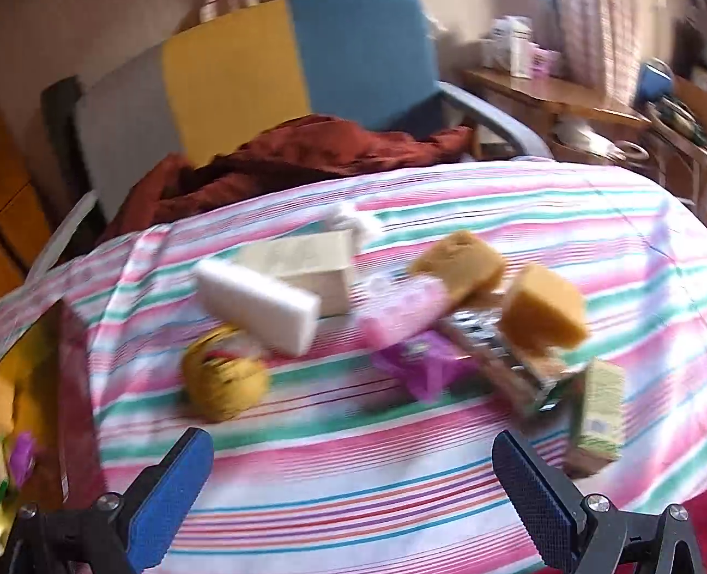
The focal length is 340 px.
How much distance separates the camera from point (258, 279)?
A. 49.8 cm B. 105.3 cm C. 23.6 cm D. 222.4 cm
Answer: C
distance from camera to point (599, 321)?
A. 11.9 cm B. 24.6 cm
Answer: B
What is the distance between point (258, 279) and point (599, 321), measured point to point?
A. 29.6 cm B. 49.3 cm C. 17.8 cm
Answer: A
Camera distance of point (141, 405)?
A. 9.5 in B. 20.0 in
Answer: A
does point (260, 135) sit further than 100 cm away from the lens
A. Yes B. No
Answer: B
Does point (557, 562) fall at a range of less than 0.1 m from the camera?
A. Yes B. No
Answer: A
